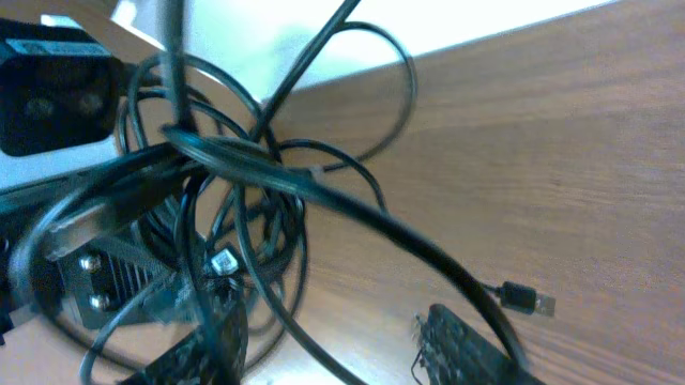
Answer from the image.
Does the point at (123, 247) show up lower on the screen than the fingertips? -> no
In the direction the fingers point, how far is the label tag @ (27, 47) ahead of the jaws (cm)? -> 5.7 centimetres
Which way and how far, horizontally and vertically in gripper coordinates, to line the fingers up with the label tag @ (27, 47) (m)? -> left by 0.109 metres / up by 0.067 metres
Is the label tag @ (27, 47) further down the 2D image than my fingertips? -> no
